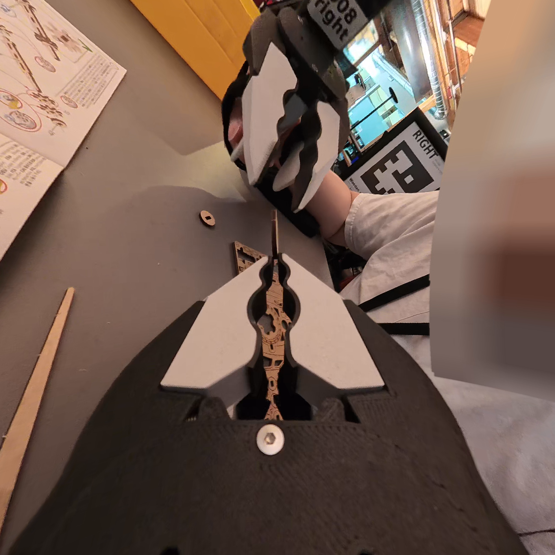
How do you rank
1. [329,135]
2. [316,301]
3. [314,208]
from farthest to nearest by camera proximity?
[314,208], [329,135], [316,301]

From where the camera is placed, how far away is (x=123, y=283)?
0.439 feet

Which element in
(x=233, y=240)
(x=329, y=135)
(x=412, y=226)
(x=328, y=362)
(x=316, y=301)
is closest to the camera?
(x=328, y=362)

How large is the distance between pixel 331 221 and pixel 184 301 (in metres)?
0.328

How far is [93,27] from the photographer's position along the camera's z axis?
0.210m

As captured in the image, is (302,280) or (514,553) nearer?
(514,553)

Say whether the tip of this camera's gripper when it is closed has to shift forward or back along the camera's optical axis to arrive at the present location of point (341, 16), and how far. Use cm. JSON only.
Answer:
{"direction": "forward", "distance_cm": 2.0}

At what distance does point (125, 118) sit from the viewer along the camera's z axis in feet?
0.634

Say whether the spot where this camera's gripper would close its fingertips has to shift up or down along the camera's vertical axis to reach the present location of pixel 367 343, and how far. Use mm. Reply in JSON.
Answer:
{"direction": "down", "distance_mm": 36}

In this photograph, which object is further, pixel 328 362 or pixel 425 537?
pixel 328 362

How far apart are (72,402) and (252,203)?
0.846ft

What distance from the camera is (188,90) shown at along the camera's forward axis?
0.983 ft

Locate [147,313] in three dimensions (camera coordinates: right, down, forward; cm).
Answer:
(-7.6, 2.1, 13.7)

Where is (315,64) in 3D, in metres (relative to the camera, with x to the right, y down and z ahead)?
(0.028, -0.158, 0.173)

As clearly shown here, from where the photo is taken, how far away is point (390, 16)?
14.575 feet

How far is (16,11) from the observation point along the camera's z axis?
0.510 ft

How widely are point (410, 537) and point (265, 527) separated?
0.024 metres

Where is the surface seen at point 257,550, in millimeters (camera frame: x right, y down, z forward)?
(-3, 44, 37)

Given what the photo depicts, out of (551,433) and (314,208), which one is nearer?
(551,433)

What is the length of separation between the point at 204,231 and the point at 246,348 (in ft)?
0.513

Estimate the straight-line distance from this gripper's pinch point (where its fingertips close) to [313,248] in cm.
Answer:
26.5

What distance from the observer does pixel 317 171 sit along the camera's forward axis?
0.484ft

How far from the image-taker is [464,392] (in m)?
0.230

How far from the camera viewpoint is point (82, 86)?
171 millimetres

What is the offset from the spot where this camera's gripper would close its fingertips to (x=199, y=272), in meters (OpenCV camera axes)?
(-0.061, 0.010, 0.029)

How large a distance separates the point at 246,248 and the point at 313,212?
0.204 meters

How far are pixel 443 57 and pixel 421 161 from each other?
6117 mm
